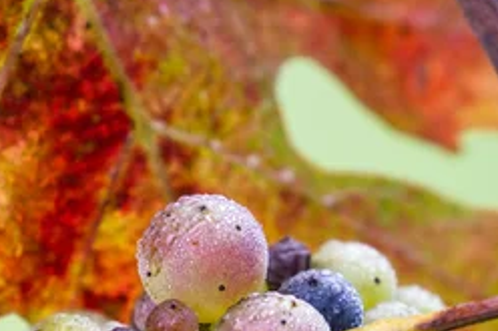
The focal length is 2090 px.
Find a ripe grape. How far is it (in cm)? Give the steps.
Location: (203, 255)
Endpoints: (137, 259), (268, 249)
Size in pixels = sqrt((268 - 137)^2 + (259 - 249)^2) = 131 px
Real size ≈ 1.4 cm
Distance = focal length * real size / size in pixels = 2090 * 1.4 / 131 = 22.3 cm
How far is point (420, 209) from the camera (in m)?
0.299
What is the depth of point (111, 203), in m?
0.276
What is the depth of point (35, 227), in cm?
26.9
